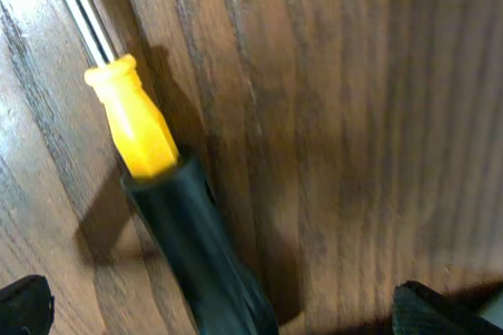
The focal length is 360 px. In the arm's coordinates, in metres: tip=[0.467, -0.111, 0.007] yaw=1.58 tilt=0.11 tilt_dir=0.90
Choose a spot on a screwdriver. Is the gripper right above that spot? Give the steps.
Screwdriver: pixel (187, 248)
Spot straight below the gripper: (221, 298)
Offset right in the image ~ -0.008 m
Offset up in the image ~ 0.017 m
Image right, in the arm's axes = (cos(yaw), sin(yaw)) = (cos(1.58), sin(1.58)) = (-0.009, 1.000)
Image up, in the arm's axes = (-sin(yaw), cos(yaw)) = (-1.000, -0.009)
Move = offset right * image right + offset up * image up = -0.008 * (-0.009, 1.000) + 0.017 * (-1.000, -0.009) = (-0.017, -0.008) m
New position = tip + move = (0.467, -0.111) + (-0.017, -0.008) = (0.450, -0.119) m
Distance to move = sqrt((-0.017)**2 + (-0.008)**2) = 0.019 m
Lined up (within 0.02 m)? 0.019 < 0.02, so yes
